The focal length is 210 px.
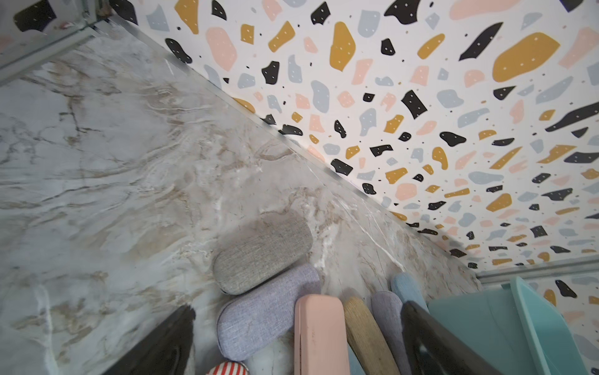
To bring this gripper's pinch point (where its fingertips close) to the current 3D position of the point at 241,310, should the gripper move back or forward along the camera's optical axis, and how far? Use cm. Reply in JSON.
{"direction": "forward", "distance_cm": 14.6}

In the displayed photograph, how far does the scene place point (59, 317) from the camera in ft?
0.630

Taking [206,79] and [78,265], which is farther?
[206,79]

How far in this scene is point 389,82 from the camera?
0.348 meters

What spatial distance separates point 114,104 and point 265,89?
0.233 meters

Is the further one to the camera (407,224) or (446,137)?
(407,224)

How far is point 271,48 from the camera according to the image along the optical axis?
346 mm

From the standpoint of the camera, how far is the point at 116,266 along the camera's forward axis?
0.226m

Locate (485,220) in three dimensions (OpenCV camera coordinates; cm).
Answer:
(48.3, 5.8, 53.3)

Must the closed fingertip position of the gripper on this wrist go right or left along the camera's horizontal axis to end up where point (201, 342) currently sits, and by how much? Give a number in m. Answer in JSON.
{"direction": "left", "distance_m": 0.107}

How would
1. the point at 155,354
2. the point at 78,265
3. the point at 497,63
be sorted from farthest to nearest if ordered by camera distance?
the point at 497,63, the point at 78,265, the point at 155,354

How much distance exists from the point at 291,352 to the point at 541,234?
26.52 inches

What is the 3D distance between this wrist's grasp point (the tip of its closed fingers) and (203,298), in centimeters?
20.9

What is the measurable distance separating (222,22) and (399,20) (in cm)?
26.3

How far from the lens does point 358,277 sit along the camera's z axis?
40.7cm

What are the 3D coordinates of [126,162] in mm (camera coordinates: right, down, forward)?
(-218, -39, 269)

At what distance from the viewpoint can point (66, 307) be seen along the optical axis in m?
0.197

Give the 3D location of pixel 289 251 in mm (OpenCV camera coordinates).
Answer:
(-10, 76, 308)

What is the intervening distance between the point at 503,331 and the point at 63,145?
68.0cm

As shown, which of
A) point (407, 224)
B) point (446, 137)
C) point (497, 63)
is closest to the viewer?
point (497, 63)

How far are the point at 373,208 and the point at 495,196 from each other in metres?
0.267

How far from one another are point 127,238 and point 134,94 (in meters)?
0.202

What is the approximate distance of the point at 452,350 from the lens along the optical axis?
0.066 m

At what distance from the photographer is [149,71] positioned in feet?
1.100

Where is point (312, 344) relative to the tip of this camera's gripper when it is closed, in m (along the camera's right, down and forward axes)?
(0.019, 0.113, 0.150)

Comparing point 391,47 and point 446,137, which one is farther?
point 446,137

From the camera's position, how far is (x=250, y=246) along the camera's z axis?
10.96 inches
